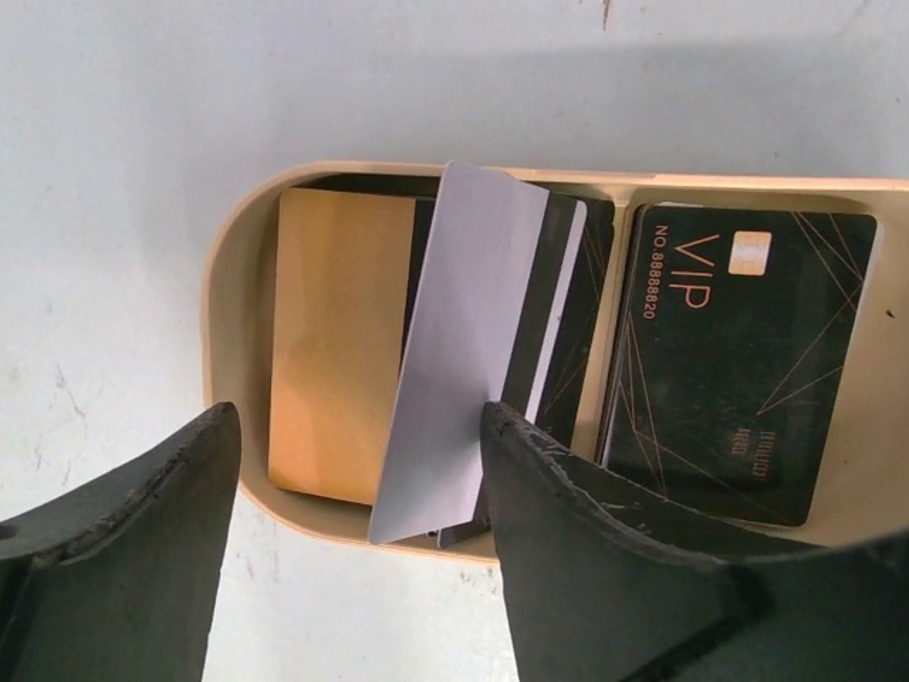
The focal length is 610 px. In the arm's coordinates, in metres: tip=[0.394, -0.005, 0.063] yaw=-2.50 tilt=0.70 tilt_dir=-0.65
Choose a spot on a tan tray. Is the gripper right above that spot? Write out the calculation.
Tan tray: pixel (891, 476)
Going straight down, the gripper lands at: (373, 397)
Offset right in the picture ≈ 0.141 m
Offset up in the picture ≈ -0.025 m
Picture right, in the arm's axes = (cos(yaw), sin(yaw)) = (cos(-2.50), sin(-2.50)) = (-0.801, -0.598)
Picture up, in the arm's axes = (-sin(yaw), cos(yaw)) = (0.598, -0.801)
Move = offset right × picture right + offset up × picture up = 0.141 × (-0.801, -0.598) + (-0.025) × (0.598, -0.801) = (-0.128, -0.064) m
Target = tip + move = (0.394, -0.005) + (-0.128, -0.064) = (0.266, -0.069) m
Distance to move = √((-0.128)² + (-0.064)²) = 0.143 m
Lined up (within 0.02 m)? 0.143 ≥ 0.02, so no
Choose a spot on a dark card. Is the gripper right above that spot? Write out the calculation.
Dark card: pixel (744, 277)
Going straight down, the gripper lands at: (373, 397)
Offset right in the picture ≈ 0.093 m
Offset up in the picture ≈ 0.031 m
Picture right, in the arm's axes = (cos(yaw), sin(yaw)) = (cos(-2.50), sin(-2.50)) = (-0.801, -0.598)
Picture up, in the arm's axes = (-sin(yaw), cos(yaw)) = (0.598, -0.801)
Move = offset right × picture right + offset up × picture up = 0.093 × (-0.801, -0.598) + 0.031 × (0.598, -0.801) = (-0.056, -0.080) m
Target = tip + move = (0.394, -0.005) + (-0.056, -0.080) = (0.338, -0.085) m
Distance to move = √((-0.056)² + (-0.080)²) = 0.098 m
Lined up (within 0.02 m)? 0.098 ≥ 0.02, so no
